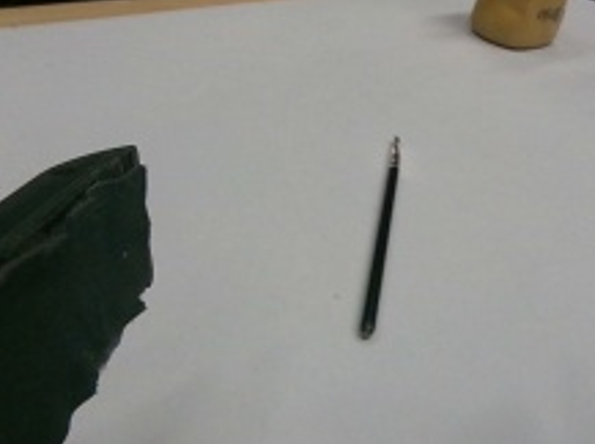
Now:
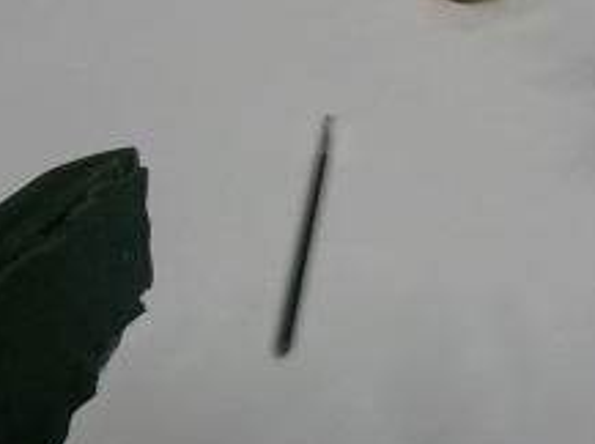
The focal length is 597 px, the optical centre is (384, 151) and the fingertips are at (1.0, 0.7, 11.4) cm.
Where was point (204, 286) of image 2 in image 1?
[282, 278]
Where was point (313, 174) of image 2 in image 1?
[385, 185]
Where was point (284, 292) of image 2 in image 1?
[365, 283]
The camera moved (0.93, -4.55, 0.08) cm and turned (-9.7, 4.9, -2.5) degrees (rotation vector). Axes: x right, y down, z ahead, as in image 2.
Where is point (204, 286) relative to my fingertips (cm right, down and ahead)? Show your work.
Match in image 1: (282, 278)
Lens distortion: small
Without the rotation = (282, 278) rotated by (9.7, -4.9, 2.5) degrees = (228, 171)
Disparity in y = 171 − 286 = -115 px
Pixels from centre = 171 − 151 = 20 px
Depth = (focal length × move down − pixels from centre × move ahead) ÷ disparity = (597 × (-4.55) − 20 × 0.08) ÷ (-115) = (-2716.35 − 1.6) ÷ (-115) = -2717.95 ÷ (-115) = 23.6 cm
Right of the camera = (x − centre x) × depth ÷ focal length = (204 − 384) × 23.6 ÷ 597 = -7.1 cm
Down from the camera = (y − centre y) × depth ÷ focal length = (286 − 151) × 23.6 ÷ 597 = 5.3 cm
Offset = (right, down, depth) − fingertips = (-7.1, 5.3, 23.6) − (1.0, 0.7, 11.4) = (-8.1, 4.6, 12.2) cm
Would the fingertips close on that exact spot? no
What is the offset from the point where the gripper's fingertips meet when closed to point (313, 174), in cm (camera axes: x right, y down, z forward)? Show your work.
Match in image 1: (385, 185)
Lens distortion: small
Without the rotation = (385, 185) rotated by (9.7, -4.9, 2.5) degrees = (334, 82)
Disparity in y = 82 − 174 = -92 px
Pixels from centre = 82 − 151 = -69 px
Depth = (focal length × move down − pixels from centre × move ahead) ÷ disparity = (597 × (-4.55) − (-69) × 0.08) ÷ (-92) = (-2716.35 − (-5.52)) ÷ (-92) = -2710.83 ÷ (-92) = 29.5 cm
Right of the camera = (x − centre x) × depth ÷ focal length = (313 − 384) × 29.5 ÷ 597 = -3.5 cm
Down from the camera = (y − centre y) × depth ÷ focal length = (174 − 151) × 29.5 ÷ 597 = 1.1 cm
Offset = (right, down, depth) − fingertips = (-3.5, 1.1, 29.5) − (1.0, 0.7, 11.4) = (-4.5, 0.4, 18.1) cm
Would the fingertips close on that exact spot? no
